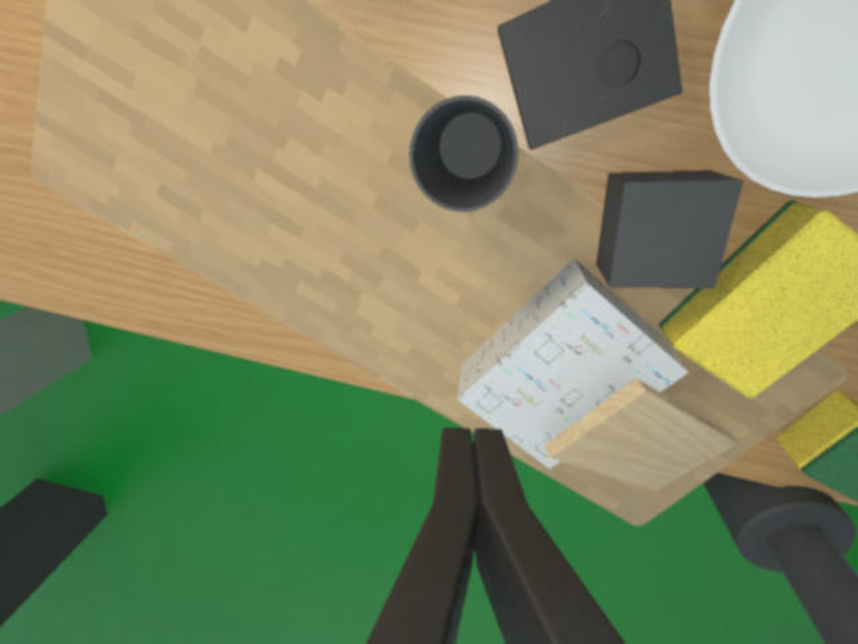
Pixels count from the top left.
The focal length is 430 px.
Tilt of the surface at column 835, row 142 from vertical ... 62°
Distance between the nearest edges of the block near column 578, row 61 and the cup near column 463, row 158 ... 1 cm
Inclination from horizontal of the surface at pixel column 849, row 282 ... 0°
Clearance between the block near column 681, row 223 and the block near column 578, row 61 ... 3 cm
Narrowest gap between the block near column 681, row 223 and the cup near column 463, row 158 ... 6 cm
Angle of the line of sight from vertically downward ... 28°
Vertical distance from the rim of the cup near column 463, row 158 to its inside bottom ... 6 cm
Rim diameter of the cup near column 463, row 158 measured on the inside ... 5 cm
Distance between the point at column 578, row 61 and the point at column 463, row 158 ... 9 cm
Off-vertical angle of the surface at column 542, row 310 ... 0°
